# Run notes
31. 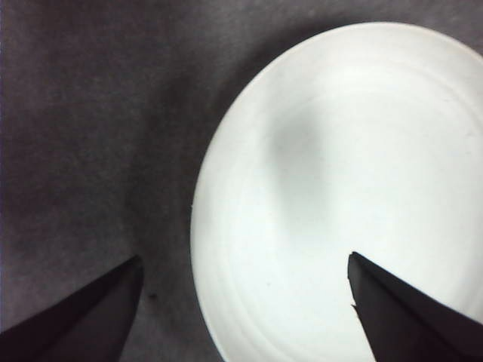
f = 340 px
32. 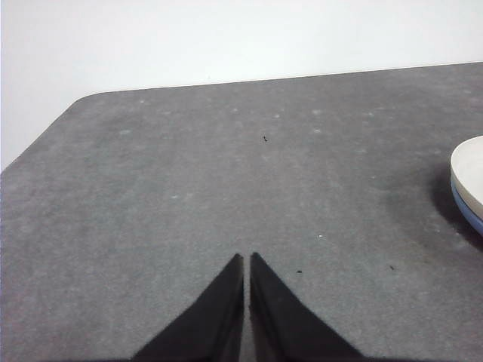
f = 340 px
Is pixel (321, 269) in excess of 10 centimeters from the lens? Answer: Yes
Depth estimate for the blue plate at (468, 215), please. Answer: 28.3 centimeters
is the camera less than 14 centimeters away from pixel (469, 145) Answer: No
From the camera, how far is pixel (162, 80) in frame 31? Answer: 17.0 centimeters
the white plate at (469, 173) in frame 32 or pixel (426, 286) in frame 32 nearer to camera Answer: Pixel (426, 286) in frame 32
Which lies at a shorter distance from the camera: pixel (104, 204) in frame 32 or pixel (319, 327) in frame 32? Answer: Pixel (319, 327) in frame 32
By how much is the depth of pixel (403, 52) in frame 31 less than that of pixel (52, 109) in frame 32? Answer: 52.5 centimeters
